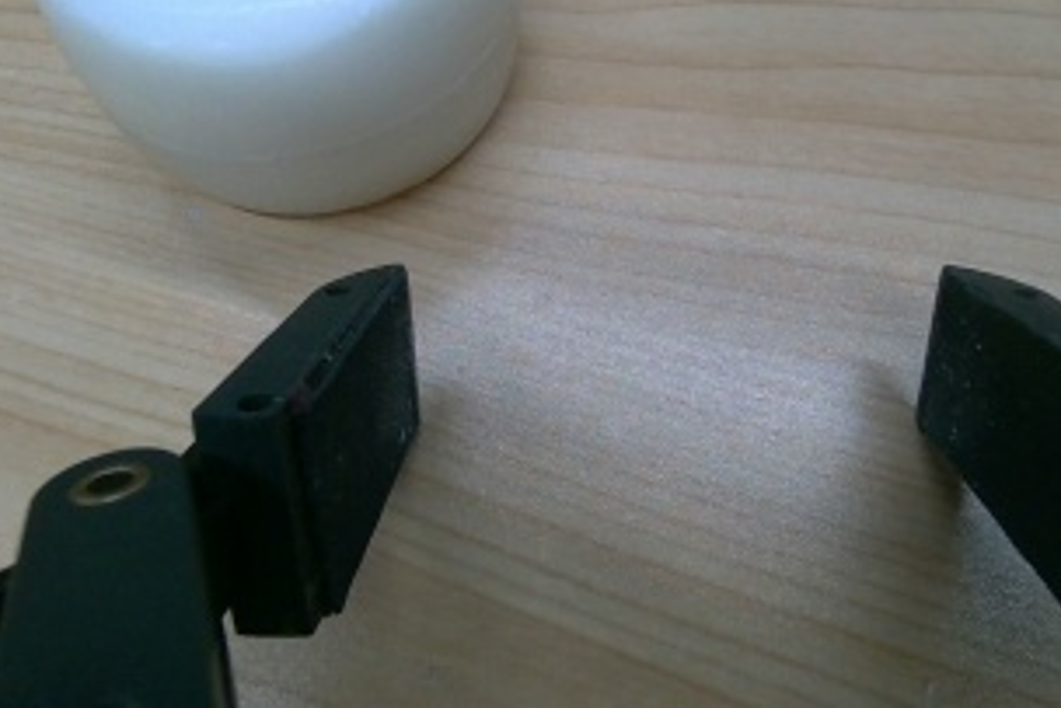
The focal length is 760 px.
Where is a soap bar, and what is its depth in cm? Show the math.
Location: (280, 12)
Edges: (57, 41), (514, 41)
Size in the image = 514 − 57 = 457 px
Physical size ≈ 6.0 cm
Depth = focal length × physical size ÷ size in the image = 760 × 6.0 ÷ 457 = 10.0 cm
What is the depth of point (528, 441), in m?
0.10
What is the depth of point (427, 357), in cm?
10.9
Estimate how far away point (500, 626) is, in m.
0.09
